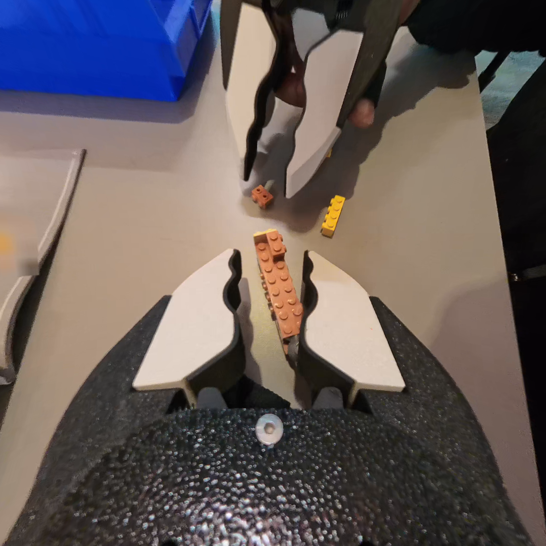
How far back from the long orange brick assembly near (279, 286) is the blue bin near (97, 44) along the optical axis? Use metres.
0.044 m.
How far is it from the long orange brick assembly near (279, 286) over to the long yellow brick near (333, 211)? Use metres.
0.079 m.
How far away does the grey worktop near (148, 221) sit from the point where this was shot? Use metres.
0.186 m.
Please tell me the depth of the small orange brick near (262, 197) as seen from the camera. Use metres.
0.184 m.
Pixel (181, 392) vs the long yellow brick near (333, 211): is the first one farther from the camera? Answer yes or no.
No.
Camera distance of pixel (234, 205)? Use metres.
0.192 m.
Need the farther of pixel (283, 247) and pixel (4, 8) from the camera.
Pixel (4, 8).
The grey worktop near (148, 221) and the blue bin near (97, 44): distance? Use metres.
0.154 m.
